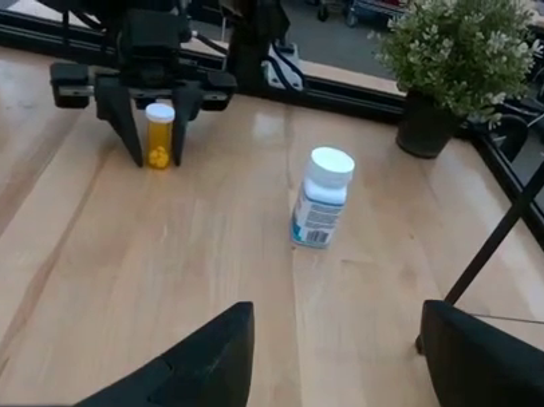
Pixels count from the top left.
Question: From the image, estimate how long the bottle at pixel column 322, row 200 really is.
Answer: Approx. 9.2cm.

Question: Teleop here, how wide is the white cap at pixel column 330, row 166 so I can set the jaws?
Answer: Approx. 3.5cm.

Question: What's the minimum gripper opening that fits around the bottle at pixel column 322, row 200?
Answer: Approx. 4.1cm.

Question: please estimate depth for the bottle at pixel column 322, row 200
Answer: Approx. 37.3cm.

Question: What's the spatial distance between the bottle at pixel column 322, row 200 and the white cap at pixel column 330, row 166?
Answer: Approx. 2.9cm.

